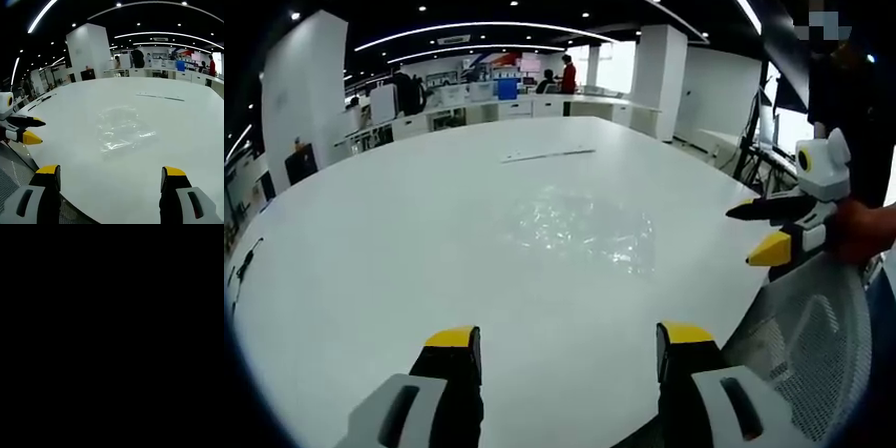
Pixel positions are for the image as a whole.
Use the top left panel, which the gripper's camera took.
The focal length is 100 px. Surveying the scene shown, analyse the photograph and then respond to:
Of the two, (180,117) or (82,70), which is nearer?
(180,117)

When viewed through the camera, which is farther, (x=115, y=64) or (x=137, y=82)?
(x=115, y=64)

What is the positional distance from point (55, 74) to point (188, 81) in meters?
6.53

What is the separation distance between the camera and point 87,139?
297 millimetres

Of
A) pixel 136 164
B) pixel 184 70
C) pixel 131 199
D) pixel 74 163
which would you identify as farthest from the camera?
pixel 184 70

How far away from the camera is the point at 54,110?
0.59 meters

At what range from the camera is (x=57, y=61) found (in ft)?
16.16

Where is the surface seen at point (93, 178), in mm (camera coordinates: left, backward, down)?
(40, -178, 146)

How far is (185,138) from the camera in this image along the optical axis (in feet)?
0.74

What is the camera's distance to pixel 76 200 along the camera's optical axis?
0.425 feet

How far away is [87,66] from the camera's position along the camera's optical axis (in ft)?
8.51

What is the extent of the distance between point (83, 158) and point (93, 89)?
707mm

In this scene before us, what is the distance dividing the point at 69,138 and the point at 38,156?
13.9 centimetres

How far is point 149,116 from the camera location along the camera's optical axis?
1.174ft

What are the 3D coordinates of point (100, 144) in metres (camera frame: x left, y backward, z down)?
(0.034, -0.272, 0.094)

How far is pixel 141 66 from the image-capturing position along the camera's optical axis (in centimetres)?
217.5

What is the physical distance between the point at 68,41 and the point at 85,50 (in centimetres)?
92.7
